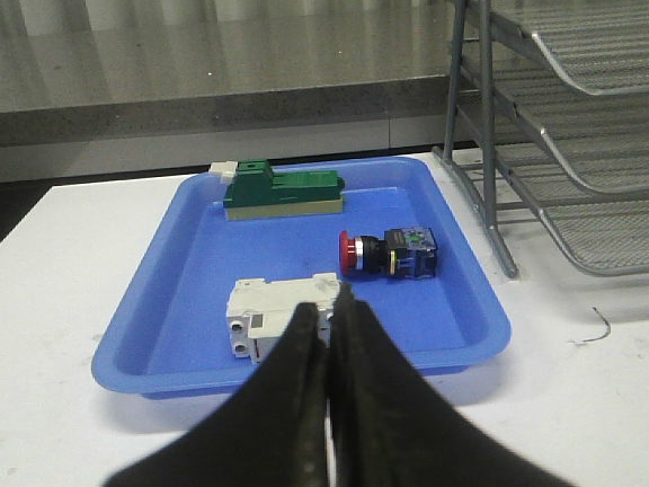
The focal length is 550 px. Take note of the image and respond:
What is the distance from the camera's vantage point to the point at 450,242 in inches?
17.16

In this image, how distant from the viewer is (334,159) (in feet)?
2.269

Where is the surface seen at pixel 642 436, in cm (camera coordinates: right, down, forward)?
(17.1, 10.4, 30.2)

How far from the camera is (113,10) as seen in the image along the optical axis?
1.204 m

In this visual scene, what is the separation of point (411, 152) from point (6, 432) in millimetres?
514

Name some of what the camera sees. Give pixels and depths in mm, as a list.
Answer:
- blue tray [166,352]: 392 mm
- green-and-beige block [283,191]: 545 mm
- white block [278,315]: 360 mm

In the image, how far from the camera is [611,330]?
37.7 cm

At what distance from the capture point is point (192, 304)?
0.438 m

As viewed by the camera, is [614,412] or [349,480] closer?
[349,480]

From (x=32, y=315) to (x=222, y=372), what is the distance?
21.1 centimetres

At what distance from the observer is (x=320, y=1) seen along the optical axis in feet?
3.978

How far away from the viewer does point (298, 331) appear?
0.347 feet

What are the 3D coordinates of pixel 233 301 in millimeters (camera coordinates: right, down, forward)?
(-61, 39, 377)

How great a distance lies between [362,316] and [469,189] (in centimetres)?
45.3

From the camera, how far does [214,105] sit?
64.7 centimetres

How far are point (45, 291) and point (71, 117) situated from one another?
0.259 metres

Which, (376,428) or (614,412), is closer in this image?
(376,428)

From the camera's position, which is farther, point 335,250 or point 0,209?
point 0,209
